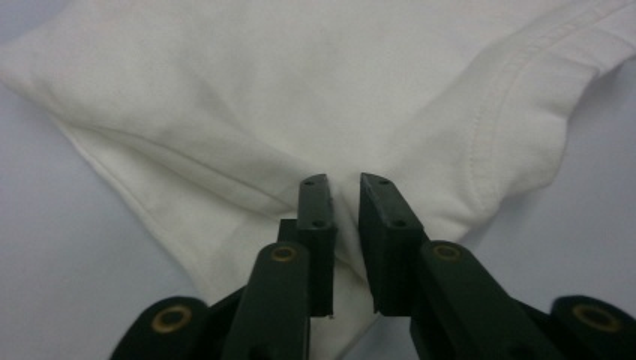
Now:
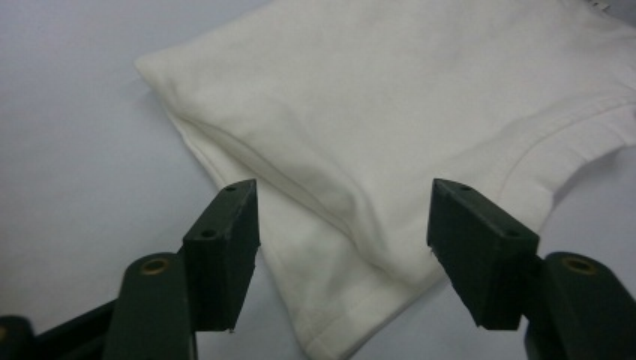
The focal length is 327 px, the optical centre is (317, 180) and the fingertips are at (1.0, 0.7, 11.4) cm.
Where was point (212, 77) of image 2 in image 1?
[95, 61]
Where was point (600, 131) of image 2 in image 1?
[606, 39]
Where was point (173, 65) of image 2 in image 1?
[40, 58]
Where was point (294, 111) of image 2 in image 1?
[216, 89]
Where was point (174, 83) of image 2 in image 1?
[47, 83]
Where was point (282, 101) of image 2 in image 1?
[197, 77]
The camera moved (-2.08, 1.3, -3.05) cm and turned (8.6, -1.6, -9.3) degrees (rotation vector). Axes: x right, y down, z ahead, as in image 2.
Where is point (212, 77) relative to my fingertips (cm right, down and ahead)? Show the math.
Match in image 1: (95, 61)
Lens distortion: small
Without the rotation = (95, 61) rotated by (-8.6, 1.6, 9.3) degrees = (135, 85)
Disparity in x = 135 - 212 = -77 px
Pixels from centre = 135 - 317 = -182 px
Depth = (focal length * move right - pixels from centre * move ahead) / disparity = (327 * (-2.08) - (-182) * (-3.05)) / (-77) = (-680.16 - 555.1) / (-77) = -1235.26 / (-77) = 16.0 cm
Right of the camera = (x - centre x) * depth / focal length = (212 - 317) * 16.0 / 327 = -5.1 cm
Down from the camera = (y - centre y) * depth / focal length = (77 - 180) * 16.0 / 327 = -5.0 cm
Offset = (right, down, depth) - fingertips = (-5.1, -5.0, 16.0) - (1.0, 0.7, 11.4) = (-6.1, -5.7, 4.6) cm
If I closed now, would that point be between the fingertips? no
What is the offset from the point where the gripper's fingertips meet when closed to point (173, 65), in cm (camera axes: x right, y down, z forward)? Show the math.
Match in image 1: (40, 58)
Lens distortion: small
Without the rotation = (40, 58) rotated by (-8.6, 1.6, 9.3) degrees = (86, 74)
Disparity in x = 86 - 173 = -87 px
Pixels from centre = 86 - 317 = -231 px
Depth = (focal length * move right - pixels from centre * move ahead) / disparity = (327 * (-2.08) - (-231) * (-3.05)) / (-87) = (-680.16 - 704.55) / (-87) = -1384.71 / (-87) = 15.9 cm
Right of the camera = (x - centre x) * depth / focal length = (173 - 317) * 15.9 / 327 = -7.0 cm
Down from the camera = (y - centre y) * depth / focal length = (65 - 180) * 15.9 / 327 = -5.6 cm
Offset = (right, down, depth) - fingertips = (-7.0, -5.6, 15.9) - (1.0, 0.7, 11.4) = (-8.0, -6.3, 4.5) cm
If I closed now, would that point be between the fingertips? no
